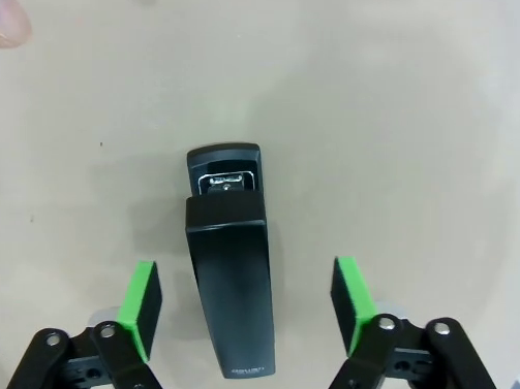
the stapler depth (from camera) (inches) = 5.1
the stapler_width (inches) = 1.0
